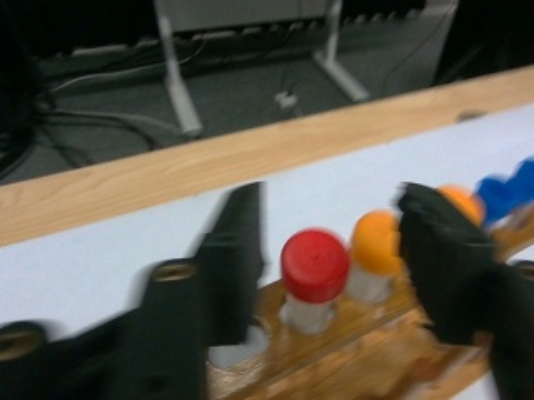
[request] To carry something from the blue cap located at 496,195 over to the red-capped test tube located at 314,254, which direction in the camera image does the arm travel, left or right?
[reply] left
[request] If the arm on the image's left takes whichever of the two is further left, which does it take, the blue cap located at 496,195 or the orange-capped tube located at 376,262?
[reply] the orange-capped tube
